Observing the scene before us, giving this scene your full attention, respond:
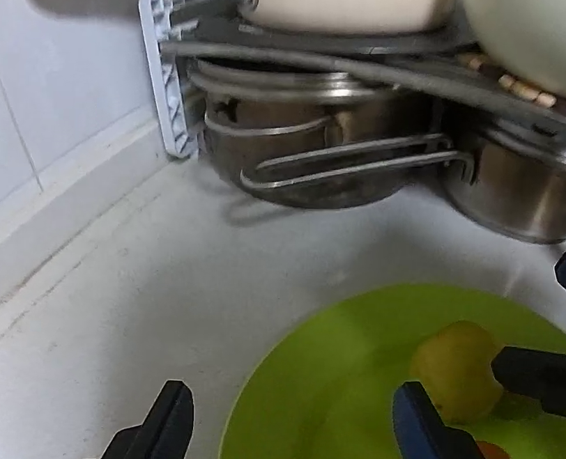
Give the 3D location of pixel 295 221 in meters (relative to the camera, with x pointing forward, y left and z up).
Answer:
(0.333, -0.010, 0.006)

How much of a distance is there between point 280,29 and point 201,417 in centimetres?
25.5

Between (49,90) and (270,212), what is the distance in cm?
20.3

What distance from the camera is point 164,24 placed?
311 millimetres

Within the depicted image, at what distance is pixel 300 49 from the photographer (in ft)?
0.847

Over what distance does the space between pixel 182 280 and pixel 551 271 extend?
0.897 ft

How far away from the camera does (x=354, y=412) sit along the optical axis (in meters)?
0.205

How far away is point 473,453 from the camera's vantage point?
0.256 ft

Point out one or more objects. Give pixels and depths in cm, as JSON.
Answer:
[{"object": "rack", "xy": [172, 86], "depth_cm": 34.5}]

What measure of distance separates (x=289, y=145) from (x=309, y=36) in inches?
3.04

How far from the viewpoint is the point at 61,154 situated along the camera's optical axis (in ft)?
1.032

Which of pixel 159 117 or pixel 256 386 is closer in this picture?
pixel 256 386

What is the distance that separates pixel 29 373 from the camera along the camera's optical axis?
233mm

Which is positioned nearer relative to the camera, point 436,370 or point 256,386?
point 436,370

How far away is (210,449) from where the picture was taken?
198 millimetres

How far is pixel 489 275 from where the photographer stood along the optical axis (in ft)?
0.919

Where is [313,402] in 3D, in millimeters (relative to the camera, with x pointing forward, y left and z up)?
(206, -15, -88)

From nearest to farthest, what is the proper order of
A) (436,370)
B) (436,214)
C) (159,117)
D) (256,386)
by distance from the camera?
(436,370) → (256,386) → (436,214) → (159,117)
